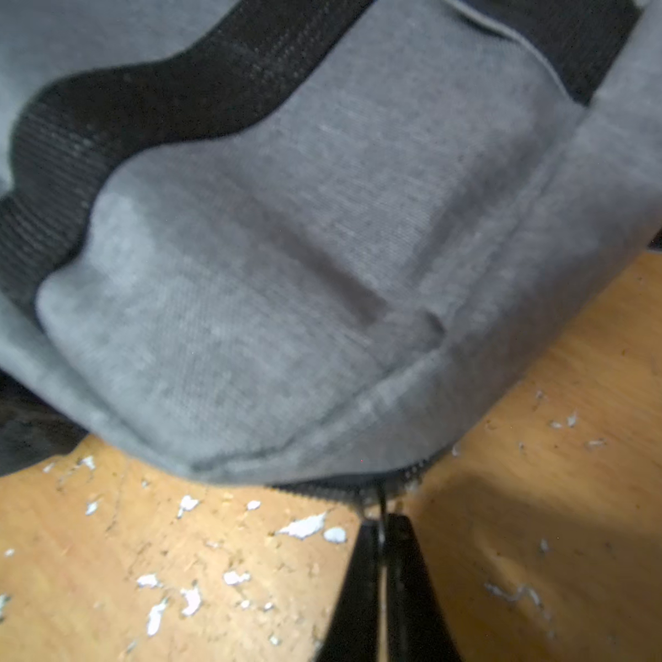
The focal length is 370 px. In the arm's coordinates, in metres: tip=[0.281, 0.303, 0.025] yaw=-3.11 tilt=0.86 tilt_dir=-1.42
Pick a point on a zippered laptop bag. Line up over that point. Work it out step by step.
Zippered laptop bag: at (268, 258)
Going straight down, the gripper lands at: (378, 533)
Gap right in the image ≈ -0.013 m
Gap up in the image ≈ 0.050 m
Image right, in the arm's axes = (cos(yaw), sin(yaw)) = (cos(-3.11), sin(-3.11)) = (-1.000, -0.032)
Image up, in the arm's axes = (-sin(yaw), cos(yaw)) = (0.032, -1.000)
Move = gap right · image right + gap up · image up = -0.013 · (-1.000, -0.032) + 0.050 · (0.032, -1.000) = (0.015, -0.050) m
New position = tip + move = (0.281, 0.303) + (0.015, -0.050) = (0.296, 0.253) m
Distance to move = √(0.015² + (-0.050)²) = 0.052 m
Lined up before moving (within 0.02 m)? 0.052 ≥ 0.02, so no
